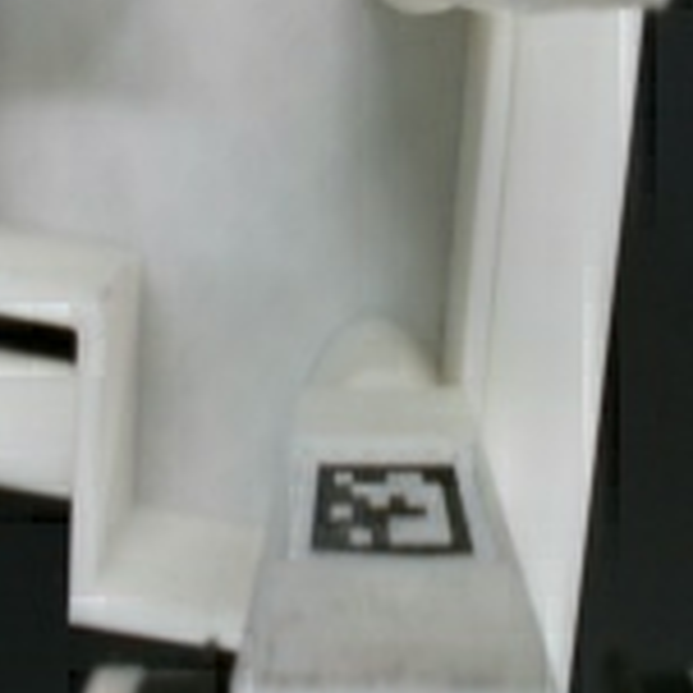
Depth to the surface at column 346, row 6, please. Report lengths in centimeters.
~14.5 cm
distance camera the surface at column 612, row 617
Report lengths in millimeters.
~163 mm
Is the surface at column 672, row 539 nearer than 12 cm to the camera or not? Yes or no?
no
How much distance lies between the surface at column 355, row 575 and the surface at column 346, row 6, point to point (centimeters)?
~8.6 cm
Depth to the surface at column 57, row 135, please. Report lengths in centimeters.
~14.9 cm
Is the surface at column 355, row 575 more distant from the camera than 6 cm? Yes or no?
yes
